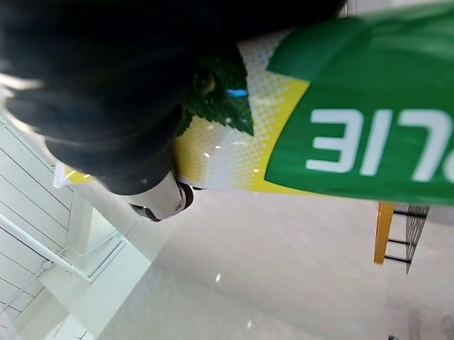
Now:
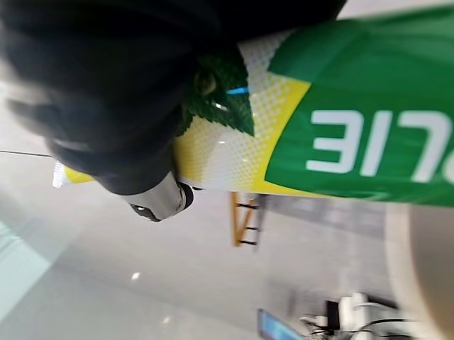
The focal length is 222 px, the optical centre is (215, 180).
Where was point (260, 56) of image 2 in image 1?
moved
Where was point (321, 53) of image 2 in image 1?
on the gripper
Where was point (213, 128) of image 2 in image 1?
moved
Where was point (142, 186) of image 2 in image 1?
on the gripper
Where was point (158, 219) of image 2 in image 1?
on the gripper
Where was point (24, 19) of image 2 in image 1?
on the gripper
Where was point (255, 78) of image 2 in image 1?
moved
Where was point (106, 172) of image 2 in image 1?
on the gripper
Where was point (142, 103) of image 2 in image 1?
on the gripper
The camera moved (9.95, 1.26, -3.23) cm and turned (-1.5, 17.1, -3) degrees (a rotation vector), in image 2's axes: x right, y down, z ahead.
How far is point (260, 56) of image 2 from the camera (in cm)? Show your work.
Match in image 1: it moved, so can't triangulate
Depth by eye ≈ 7.0 cm
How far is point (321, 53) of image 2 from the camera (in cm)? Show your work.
Match in image 1: it moves with the camera, so can't triangulate
Depth by eye ≈ 6.3 cm
